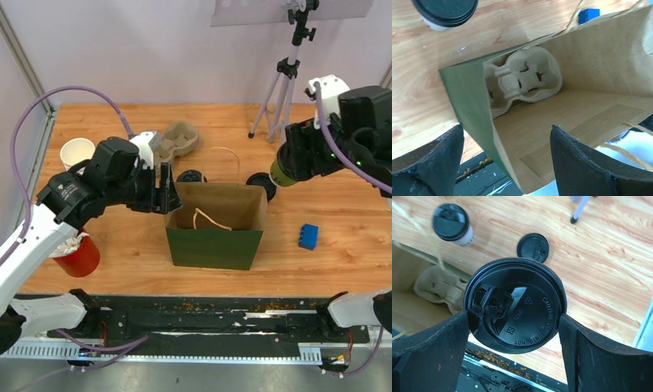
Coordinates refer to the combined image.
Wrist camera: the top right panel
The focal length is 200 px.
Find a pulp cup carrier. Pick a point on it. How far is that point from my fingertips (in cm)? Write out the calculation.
Where the fingertips would meet: at (507, 128), depth ≈ 14.9 cm
Pulp cup carrier: at (523, 80), depth ≈ 40.5 cm
Ahead = object depth - fingertip depth = 40.5 - 14.9 = 25.6 cm
Right of the fingertips ≈ 3.2 cm
Down from the fingertips ≈ -6.8 cm
Straight-line distance = √(ahead² + right² + down²) = √(25.6² + 3.2² + (-6.8)²) = 26.7 cm
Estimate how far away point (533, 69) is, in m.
0.413
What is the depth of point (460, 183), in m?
0.418
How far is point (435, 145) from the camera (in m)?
0.099
